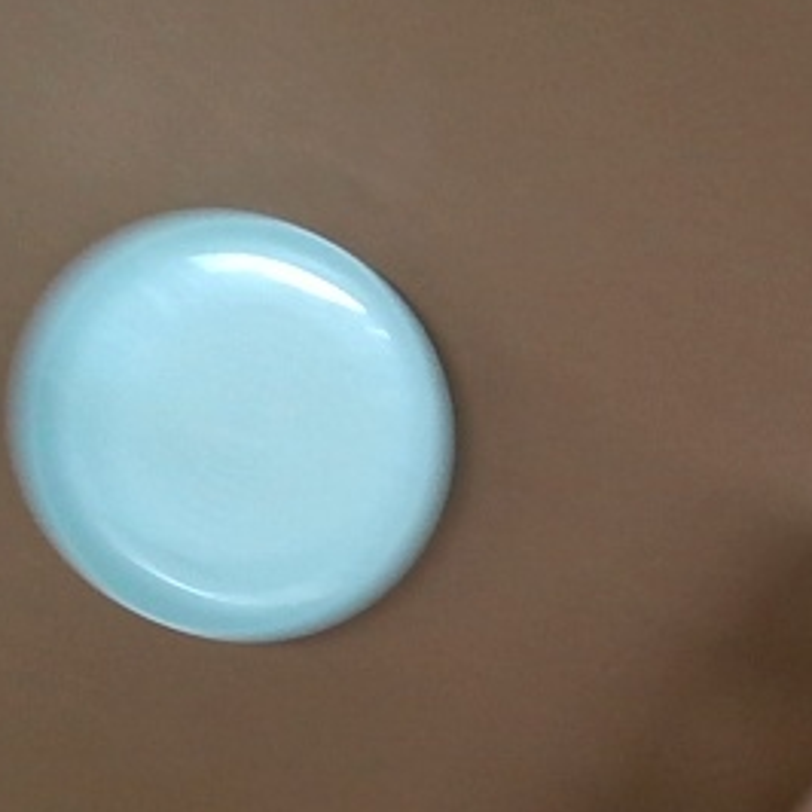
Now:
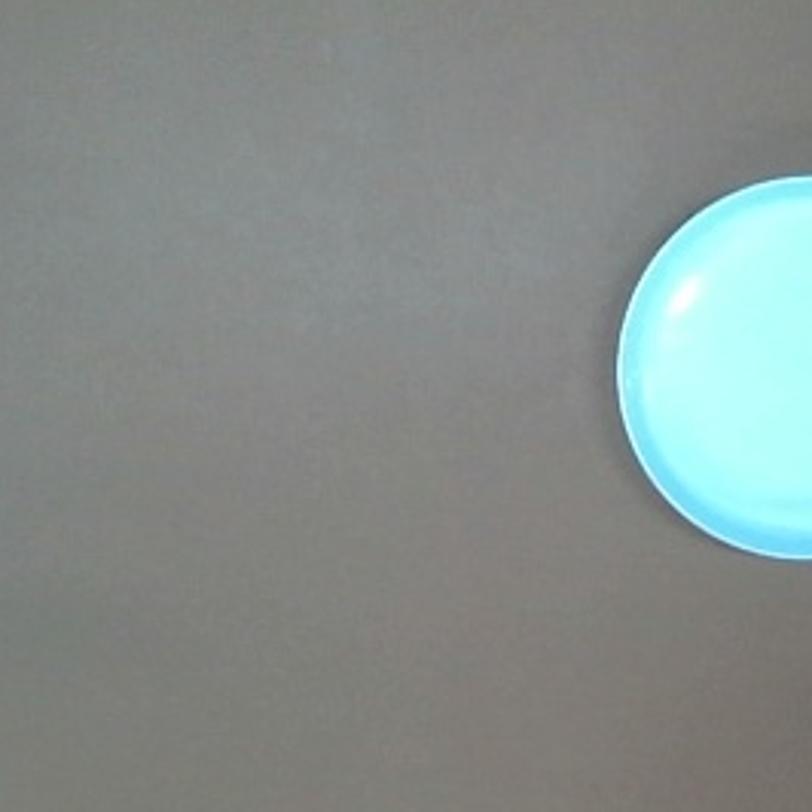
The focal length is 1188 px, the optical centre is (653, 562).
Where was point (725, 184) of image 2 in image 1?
[222, 198]
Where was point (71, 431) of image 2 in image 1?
out of view
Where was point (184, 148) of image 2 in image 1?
out of view
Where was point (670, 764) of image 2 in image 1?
out of view
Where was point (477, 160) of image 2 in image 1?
out of view
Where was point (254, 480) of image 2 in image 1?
out of view
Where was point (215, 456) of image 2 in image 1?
out of view
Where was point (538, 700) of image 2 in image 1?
out of view
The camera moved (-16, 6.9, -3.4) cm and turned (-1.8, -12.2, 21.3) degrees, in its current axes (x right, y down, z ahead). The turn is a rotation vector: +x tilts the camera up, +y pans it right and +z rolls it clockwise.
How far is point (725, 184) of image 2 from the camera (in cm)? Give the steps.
Match in image 1: (222, 198)
Lens distortion: small
With the camera's turn undone = (222, 198) rotated by (1.8, 12.2, -21.3) degrees = (382, 309)
Disparity in x = 382 − 725 = -343 px
Pixels from centre = 382 − 653 = -271 px
Depth = (focal length × move right − pixels from centre × move ahead) / disparity = (1188 × (-16) − (-271) × (-3.4)) / (-343) = (-19008 − 921.4) / (-343) = -19929.4 / (-343) = 58.1 cm
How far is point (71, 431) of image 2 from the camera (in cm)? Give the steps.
Match in image 1: out of view, so can't triangulate
Estimated depth ≈ 64.3 cm
